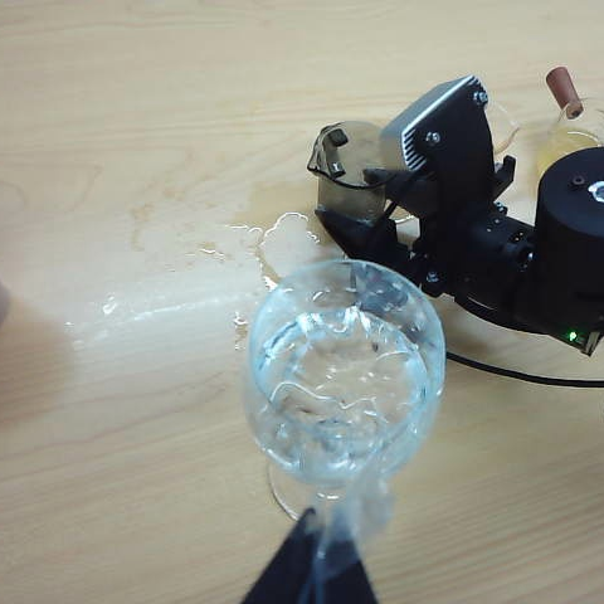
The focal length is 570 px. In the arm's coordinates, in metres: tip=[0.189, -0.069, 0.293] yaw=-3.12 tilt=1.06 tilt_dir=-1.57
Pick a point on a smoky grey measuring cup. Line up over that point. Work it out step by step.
Smoky grey measuring cup: pixel (347, 176)
Going straight down, the gripper lands: below the picture
Gap right in the picture ≈ -0.007 m
Gap up in the picture ≈ 0.258 m
Picture right, in the arm's axes = (cos(yaw), sin(yaw)) = (cos(-3.12), sin(-3.12)) = (-1.000, -0.022)
Picture up, in the arm's axes = (-sin(yaw), cos(yaw)) = (0.022, -1.000)
Move = gap right × picture right + gap up × picture up = -0.007 × (-1.000, -0.022) + 0.258 × (0.022, -1.000) = (0.013, -0.258) m
New position = tip + move = (0.189, -0.069) + (0.013, -0.258) = (0.202, -0.327) m
Distance to move = √(0.013² + (-0.258)²) = 0.258 m
Lined up before moving (within 0.02 m)? 0.258 ≥ 0.02, so no
